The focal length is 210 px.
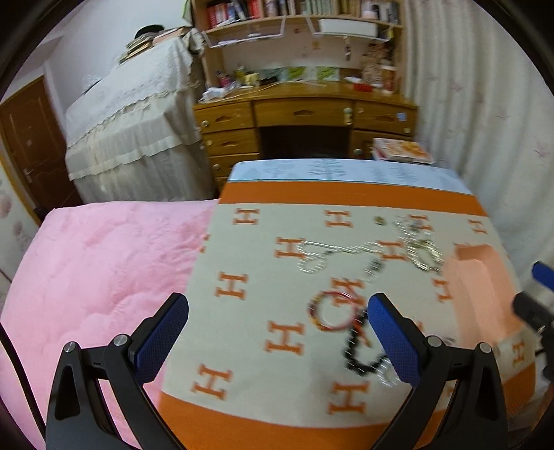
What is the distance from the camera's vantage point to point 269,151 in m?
1.206

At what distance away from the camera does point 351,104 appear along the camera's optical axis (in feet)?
2.724

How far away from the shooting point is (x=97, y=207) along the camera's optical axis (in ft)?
2.493

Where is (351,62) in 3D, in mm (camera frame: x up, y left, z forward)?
(1148, -503, 1001)

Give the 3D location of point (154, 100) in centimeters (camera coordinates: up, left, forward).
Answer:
(77.6, 69.5, 89.5)

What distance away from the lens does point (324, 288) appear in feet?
0.965

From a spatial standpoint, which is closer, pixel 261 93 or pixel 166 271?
pixel 166 271

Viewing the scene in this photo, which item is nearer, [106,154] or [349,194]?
[349,194]

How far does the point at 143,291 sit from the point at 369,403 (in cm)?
55.0

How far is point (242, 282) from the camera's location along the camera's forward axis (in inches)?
12.46

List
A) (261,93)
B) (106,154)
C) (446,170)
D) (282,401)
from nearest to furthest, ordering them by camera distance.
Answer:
1. (282,401)
2. (446,170)
3. (261,93)
4. (106,154)

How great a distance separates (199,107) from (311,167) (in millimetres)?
840

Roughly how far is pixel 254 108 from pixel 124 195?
1.173m

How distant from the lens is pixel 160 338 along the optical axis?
0.251 ft

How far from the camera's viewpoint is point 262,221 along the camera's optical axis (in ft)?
1.302

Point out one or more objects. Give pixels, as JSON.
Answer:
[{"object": "red string bracelet", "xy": [334, 310]}]

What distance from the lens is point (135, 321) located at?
412mm

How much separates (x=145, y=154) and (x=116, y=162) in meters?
0.309
